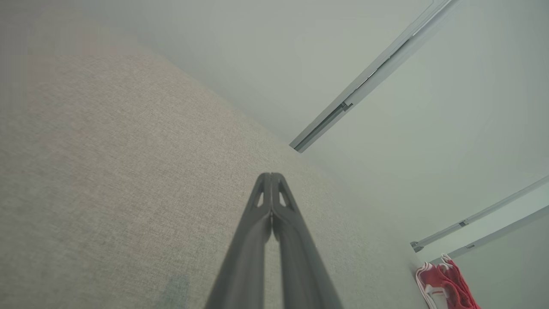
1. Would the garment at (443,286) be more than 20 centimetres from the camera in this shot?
Yes.
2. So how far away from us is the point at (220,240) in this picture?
About 19.5 centimetres.
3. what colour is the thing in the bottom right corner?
red with some white
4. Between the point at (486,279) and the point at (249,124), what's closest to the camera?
The point at (249,124) is closest.
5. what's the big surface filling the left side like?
it's a plain beige, slightly speckled surface that looks like carpet.
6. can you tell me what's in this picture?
a grey gripper points out over a mostly bare beige surface, with pale panels and metal strips along the upper right and a bit of red and white fabric in the bottom right corner.
